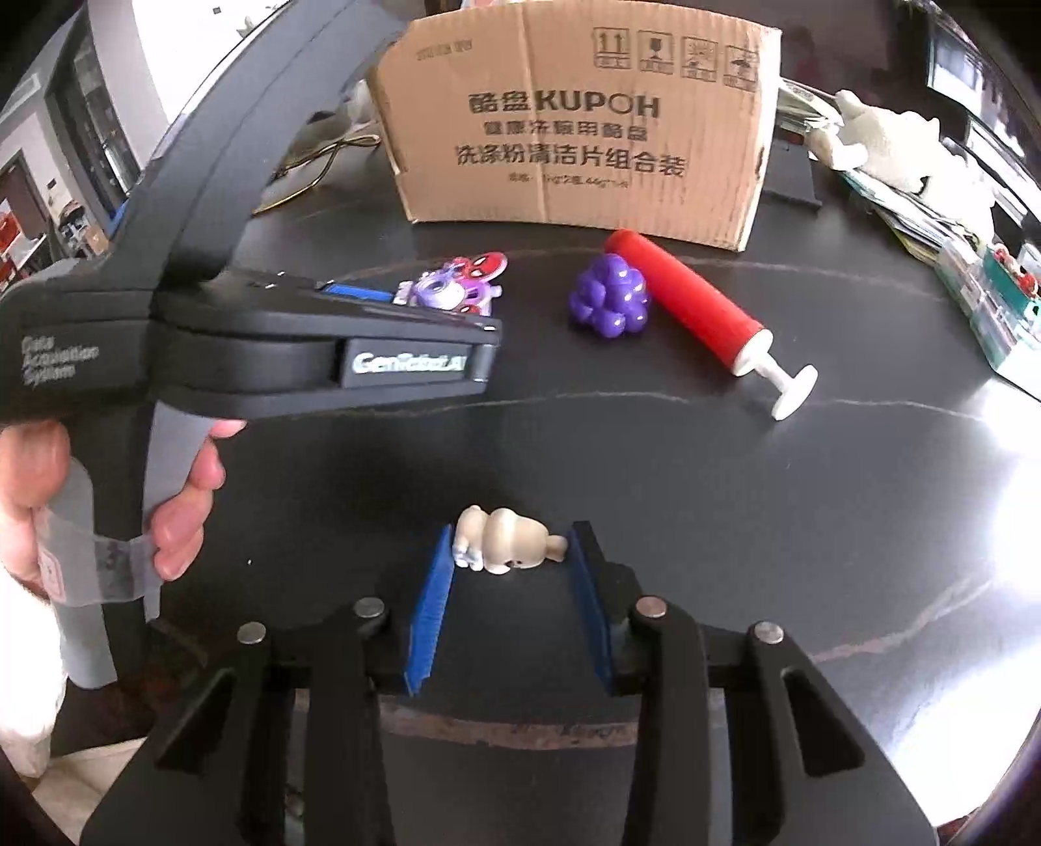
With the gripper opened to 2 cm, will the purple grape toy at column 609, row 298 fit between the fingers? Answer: No
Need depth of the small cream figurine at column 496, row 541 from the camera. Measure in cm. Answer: Around 11.4 cm.
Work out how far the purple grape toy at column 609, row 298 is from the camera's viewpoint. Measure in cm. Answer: Roughly 16.6 cm.
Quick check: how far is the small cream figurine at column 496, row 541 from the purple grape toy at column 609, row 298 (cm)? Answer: I'd say 11.4 cm.
